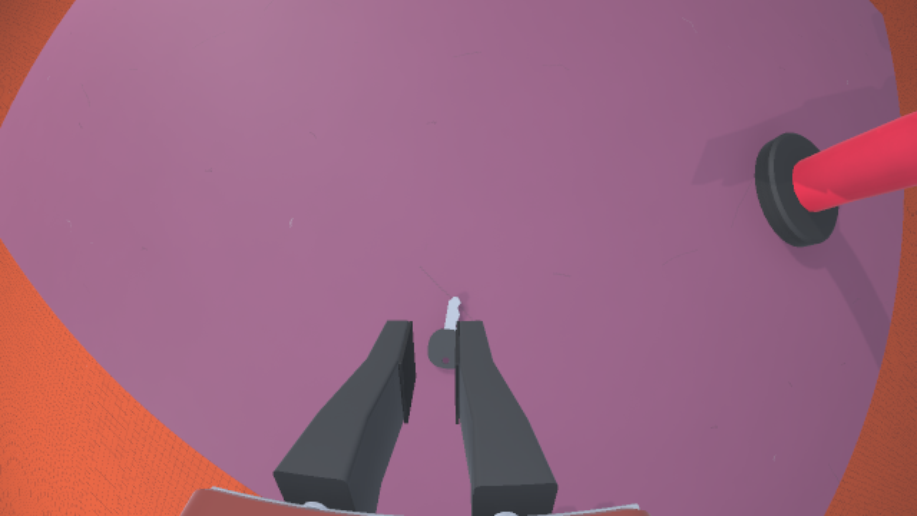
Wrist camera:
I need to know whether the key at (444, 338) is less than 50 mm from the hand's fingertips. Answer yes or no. No.
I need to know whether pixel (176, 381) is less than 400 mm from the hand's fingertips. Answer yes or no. Yes.
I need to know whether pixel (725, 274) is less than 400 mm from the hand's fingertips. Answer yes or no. Yes.
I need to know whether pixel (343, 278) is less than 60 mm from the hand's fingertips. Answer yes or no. No.
